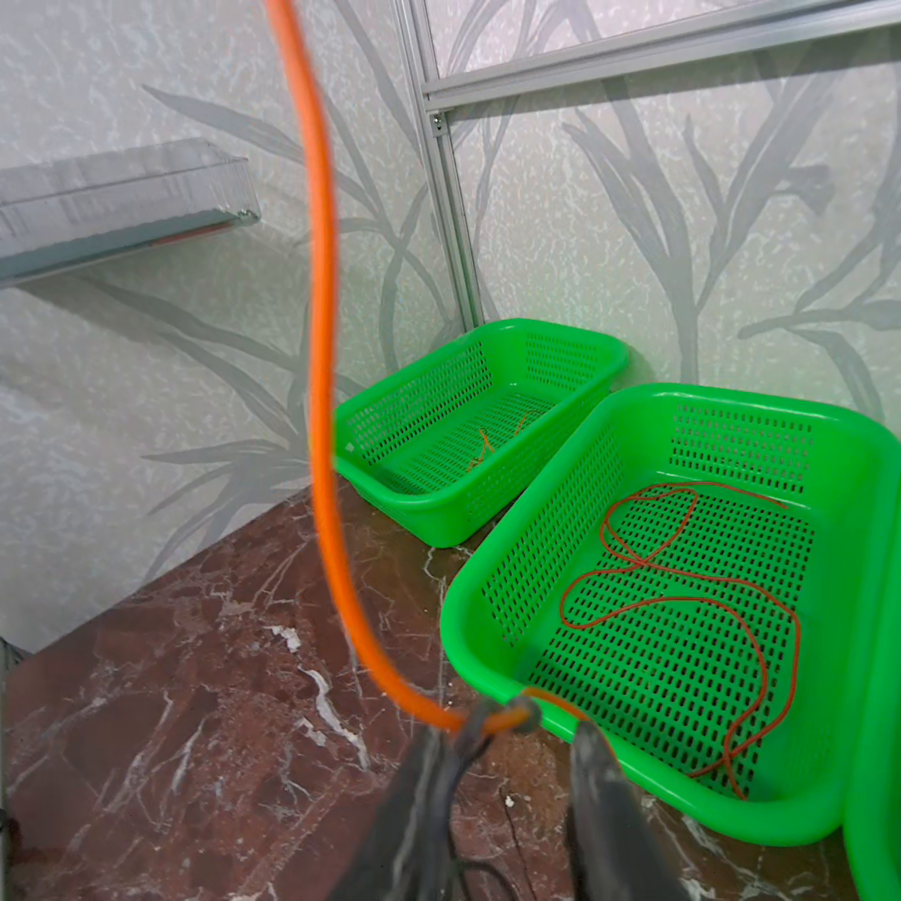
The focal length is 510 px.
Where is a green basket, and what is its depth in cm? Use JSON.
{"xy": [661, 673], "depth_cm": 40.0}
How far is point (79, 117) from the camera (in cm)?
50.5
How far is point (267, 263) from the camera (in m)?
0.66
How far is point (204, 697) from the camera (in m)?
0.47
